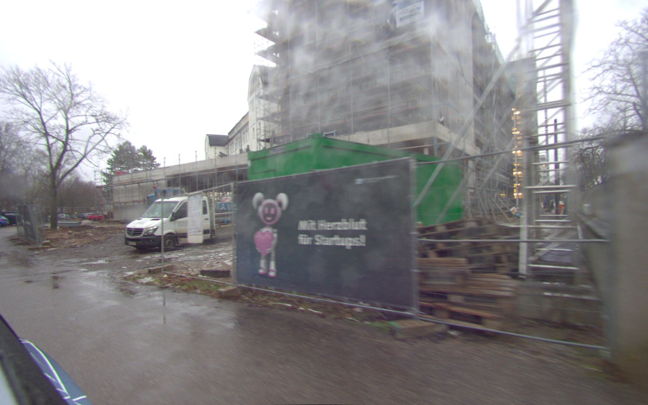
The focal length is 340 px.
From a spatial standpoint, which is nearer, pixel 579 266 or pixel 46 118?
pixel 579 266

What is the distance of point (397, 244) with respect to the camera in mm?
4027

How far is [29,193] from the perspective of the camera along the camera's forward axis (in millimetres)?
57566

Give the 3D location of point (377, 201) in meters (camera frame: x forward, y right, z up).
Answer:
(4.28, 0.74, 0.00)

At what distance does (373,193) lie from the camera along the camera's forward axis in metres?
4.31

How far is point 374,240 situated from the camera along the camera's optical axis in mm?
4194

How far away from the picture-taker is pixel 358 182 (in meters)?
4.45

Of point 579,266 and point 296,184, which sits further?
point 579,266

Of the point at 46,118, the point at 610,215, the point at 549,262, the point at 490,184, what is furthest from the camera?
the point at 46,118

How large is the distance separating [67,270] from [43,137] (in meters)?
19.3

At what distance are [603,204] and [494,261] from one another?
2287 mm

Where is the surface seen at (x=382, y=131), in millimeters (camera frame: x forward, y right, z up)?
(20380, 3819, 4131)

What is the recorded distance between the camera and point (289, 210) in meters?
5.19

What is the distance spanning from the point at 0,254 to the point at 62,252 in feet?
7.77

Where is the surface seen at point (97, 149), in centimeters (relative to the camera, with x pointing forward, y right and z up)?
(2262, -1487, 337)

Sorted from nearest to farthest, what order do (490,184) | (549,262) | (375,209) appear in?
(375,209)
(549,262)
(490,184)

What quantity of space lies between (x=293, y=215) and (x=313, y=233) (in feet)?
1.62

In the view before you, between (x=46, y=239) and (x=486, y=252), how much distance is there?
74.3ft

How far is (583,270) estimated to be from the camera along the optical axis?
16.9 feet

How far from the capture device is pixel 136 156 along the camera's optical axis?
79.5 m

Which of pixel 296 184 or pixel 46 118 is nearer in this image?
pixel 296 184

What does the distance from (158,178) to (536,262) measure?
3590 cm

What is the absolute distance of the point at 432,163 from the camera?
29.8ft
